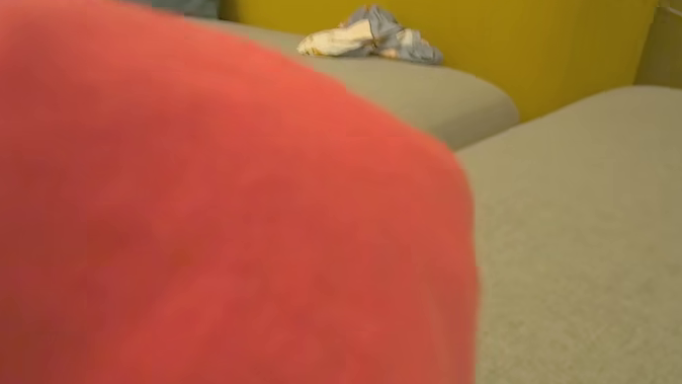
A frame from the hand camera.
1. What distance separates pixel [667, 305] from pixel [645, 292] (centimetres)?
1.4
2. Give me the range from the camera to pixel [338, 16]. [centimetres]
110.4
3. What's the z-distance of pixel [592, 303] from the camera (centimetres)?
29.4
